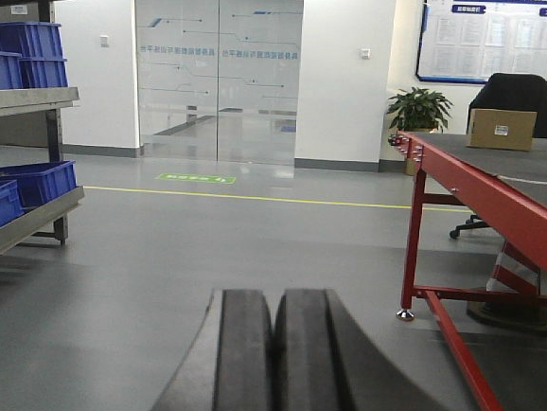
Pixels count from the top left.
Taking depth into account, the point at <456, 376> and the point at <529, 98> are 222 cm apart.
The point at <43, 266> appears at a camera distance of 237 cm.
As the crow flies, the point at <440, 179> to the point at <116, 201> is 262 cm.
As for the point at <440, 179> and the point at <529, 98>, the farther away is the point at <529, 98>.
